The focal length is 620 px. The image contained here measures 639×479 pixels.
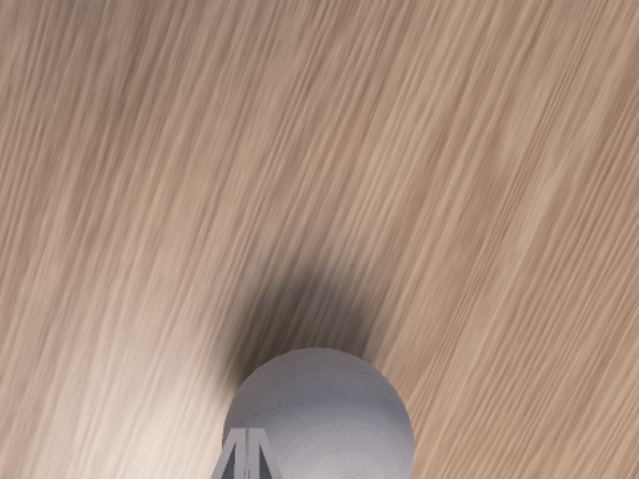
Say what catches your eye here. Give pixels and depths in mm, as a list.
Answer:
- ball (329, 438): 181 mm

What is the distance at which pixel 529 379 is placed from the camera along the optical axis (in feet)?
0.89

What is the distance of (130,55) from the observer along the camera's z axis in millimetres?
203

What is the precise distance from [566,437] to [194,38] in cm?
23.1

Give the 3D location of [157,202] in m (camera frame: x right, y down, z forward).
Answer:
(-0.057, -0.013, 0.215)

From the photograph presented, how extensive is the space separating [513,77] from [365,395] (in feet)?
0.43

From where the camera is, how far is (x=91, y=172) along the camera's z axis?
20.7 centimetres

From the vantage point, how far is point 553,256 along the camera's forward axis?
0.859 ft

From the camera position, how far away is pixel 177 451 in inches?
9.24

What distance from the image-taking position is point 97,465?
0.23 m

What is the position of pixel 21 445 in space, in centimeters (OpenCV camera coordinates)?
(-11.2, 7.7, 21.8)

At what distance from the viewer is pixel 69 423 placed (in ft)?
0.72

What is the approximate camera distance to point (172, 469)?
236 millimetres
